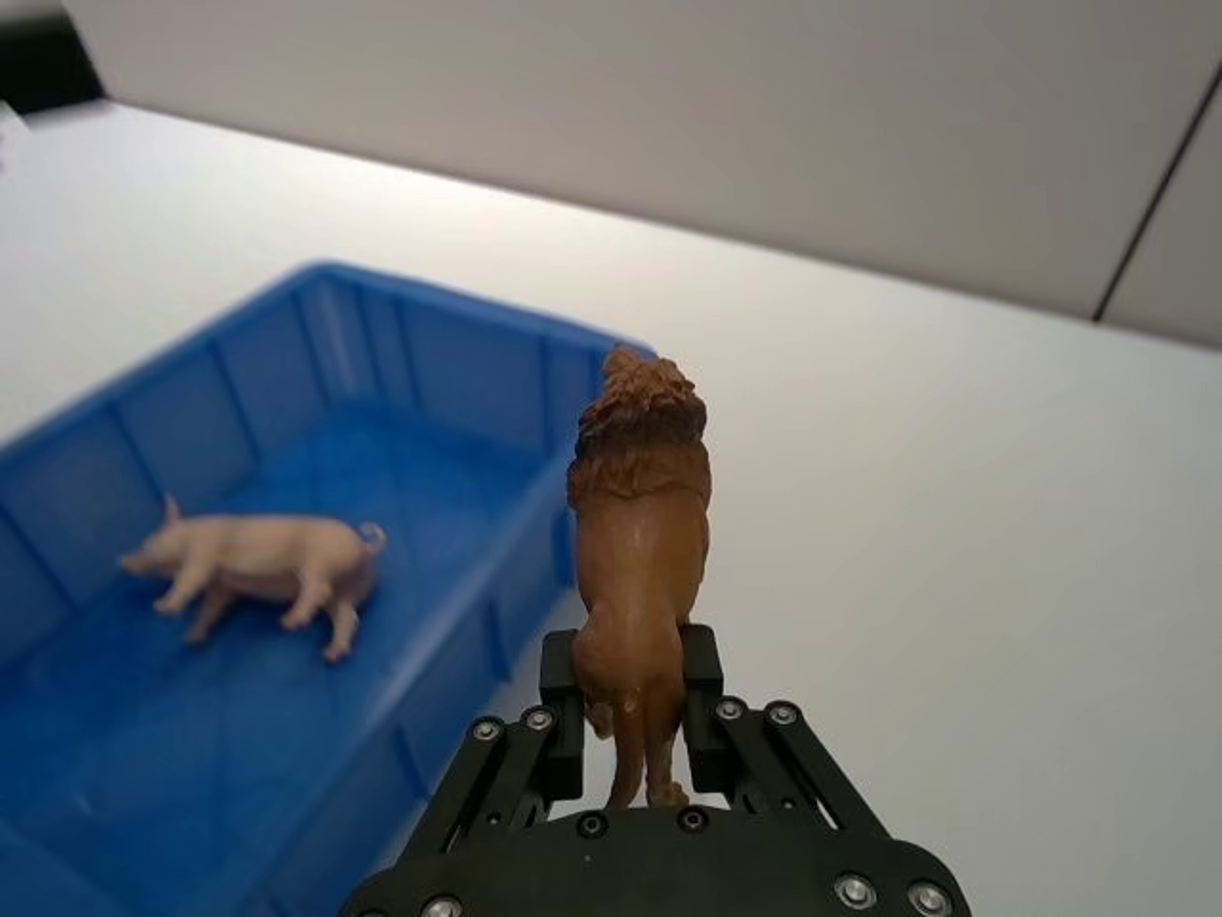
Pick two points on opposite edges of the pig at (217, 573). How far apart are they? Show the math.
Physical span ≈ 9.0 cm
Opposite edges: (122, 560), (366, 594)
Span in the image = √((366 − 122)² + (594 − 560)²) = 246 px
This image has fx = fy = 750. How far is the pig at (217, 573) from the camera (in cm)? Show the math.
Depth = focal length × physical span / span in the image = 750 × 9.0 / 246 = 27.4 cm
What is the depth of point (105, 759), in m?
0.24
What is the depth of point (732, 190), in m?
0.52
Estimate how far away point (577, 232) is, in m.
0.54
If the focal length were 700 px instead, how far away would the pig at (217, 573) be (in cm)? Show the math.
Depth = focal length × physical span / span in the image = 700 × 9.0 / 246 = 25.6 cm
